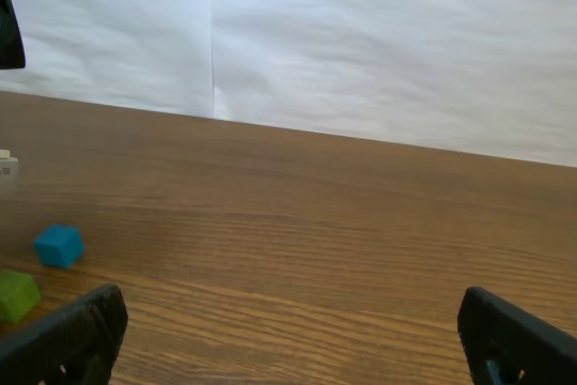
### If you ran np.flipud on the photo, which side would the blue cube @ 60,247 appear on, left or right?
left

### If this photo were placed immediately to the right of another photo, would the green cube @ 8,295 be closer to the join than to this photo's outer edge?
yes

